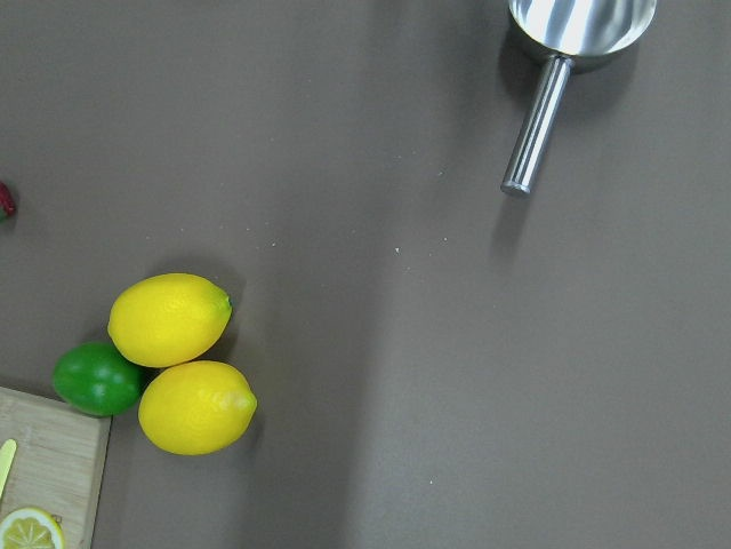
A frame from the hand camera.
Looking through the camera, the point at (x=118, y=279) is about 43.4cm away.
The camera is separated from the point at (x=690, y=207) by 37.3cm.
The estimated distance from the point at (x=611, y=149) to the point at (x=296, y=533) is 37.3cm.
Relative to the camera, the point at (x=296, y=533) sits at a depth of 40.9cm.
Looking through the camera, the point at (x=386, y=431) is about 40.1cm away.
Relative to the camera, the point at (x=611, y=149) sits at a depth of 38.1cm.
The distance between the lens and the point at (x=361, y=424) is 40.4cm.
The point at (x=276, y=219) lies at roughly 41.6cm from the camera.
